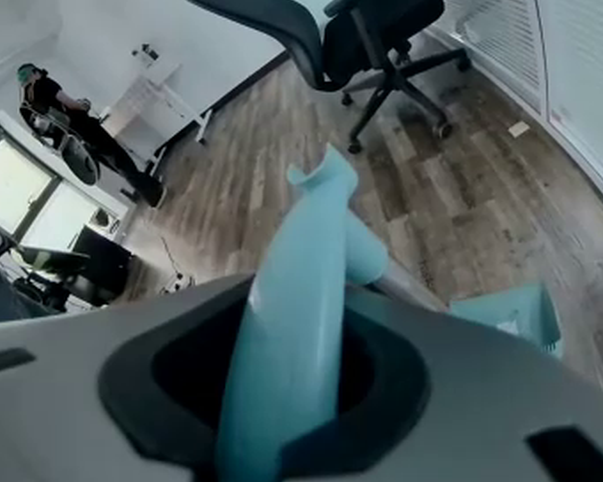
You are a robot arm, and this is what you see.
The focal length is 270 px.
camera to point (300, 50) distance pls
I need it in metres. Answer: 0.74 m
Estimate the camera's range to point (178, 34). I need it in metres. Answer: 1.91 m
Estimate the camera's range to point (100, 259). I need it in metres. Answer: 1.85 m
Depth reading at point (222, 176), in metres? Answer: 1.86 m
